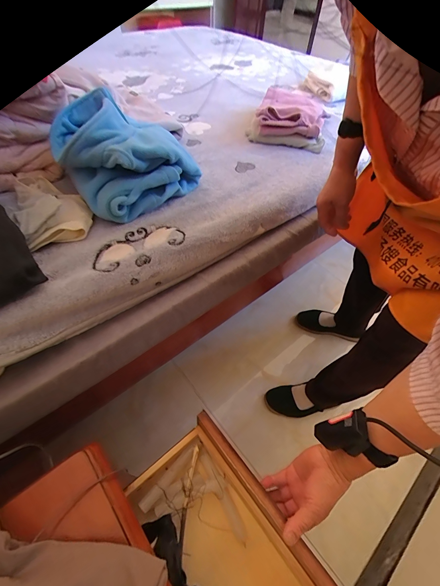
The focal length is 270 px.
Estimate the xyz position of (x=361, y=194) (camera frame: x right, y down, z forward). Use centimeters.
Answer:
(30.0, -21.0, 57.1)

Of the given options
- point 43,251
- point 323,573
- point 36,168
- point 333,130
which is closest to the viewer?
point 323,573

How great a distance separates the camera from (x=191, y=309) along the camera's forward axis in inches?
20.25

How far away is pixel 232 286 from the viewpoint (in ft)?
1.830

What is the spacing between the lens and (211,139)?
0.807 m

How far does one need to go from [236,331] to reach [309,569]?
2.273 feet

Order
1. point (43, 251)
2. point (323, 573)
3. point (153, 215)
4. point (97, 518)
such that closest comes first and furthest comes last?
point (97, 518)
point (323, 573)
point (43, 251)
point (153, 215)

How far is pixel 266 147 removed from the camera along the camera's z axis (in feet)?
2.465

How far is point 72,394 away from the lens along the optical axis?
436 millimetres

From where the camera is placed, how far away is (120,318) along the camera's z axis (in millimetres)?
460

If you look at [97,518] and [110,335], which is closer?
[97,518]

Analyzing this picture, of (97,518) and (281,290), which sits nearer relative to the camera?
(97,518)

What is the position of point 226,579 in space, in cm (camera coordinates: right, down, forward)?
(1.0, 41.5, 38.9)

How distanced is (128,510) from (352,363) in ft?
1.874

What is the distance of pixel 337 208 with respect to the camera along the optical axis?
21.60 inches

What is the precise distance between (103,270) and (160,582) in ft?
1.227

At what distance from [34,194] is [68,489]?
1.812ft

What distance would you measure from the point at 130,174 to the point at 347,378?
69.3cm

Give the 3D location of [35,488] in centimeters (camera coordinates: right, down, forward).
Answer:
(-21.8, 23.2, 31.8)

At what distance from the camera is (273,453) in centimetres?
81.2

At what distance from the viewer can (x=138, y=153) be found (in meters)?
0.465

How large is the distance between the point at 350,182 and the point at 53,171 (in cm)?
64.4

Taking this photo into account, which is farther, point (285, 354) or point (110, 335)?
point (285, 354)
